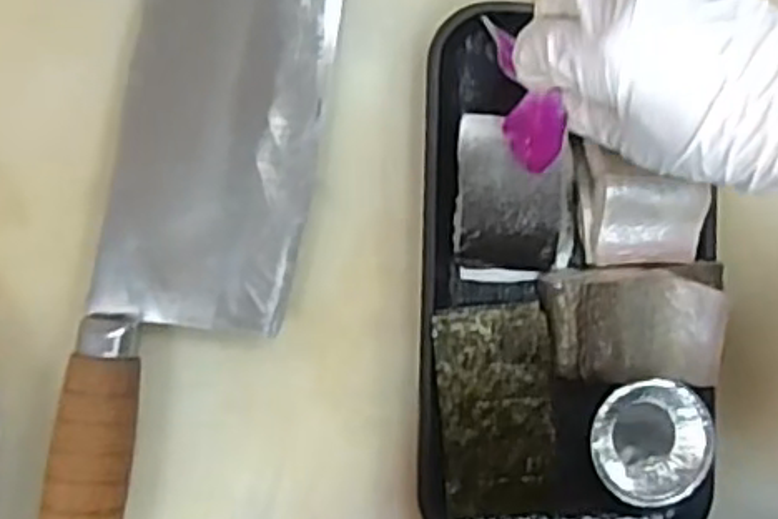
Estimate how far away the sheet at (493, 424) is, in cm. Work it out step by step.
Opposite edges: (487, 305), (505, 517)
True size ≈ 9.2 cm
Size in pixels = sqrt((505 - 487)^2 + (517 - 305)^2) = 213 px
Focal length ≈ 940 px
Depth = focal length * true size / size in pixels = 940 * 9.2 / 213 = 40.6 cm
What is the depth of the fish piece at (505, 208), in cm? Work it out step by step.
Opposite edges: (492, 114), (492, 281)
True size ≈ 7.2 cm
Size in pixels = 281 - 114 = 167 px
Depth = focal length * true size / size in pixels = 940 * 7.2 / 167 = 40.5 cm
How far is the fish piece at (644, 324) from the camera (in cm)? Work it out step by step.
Opposite edges: (548, 330), (727, 322)
True size ≈ 7.8 cm
Size in pixels = sqrt((727 - 548)^2 + (330 - 322)^2) = 179 px
Depth = focal length * true size / size in pixels = 940 * 7.8 / 179 = 41.0 cm
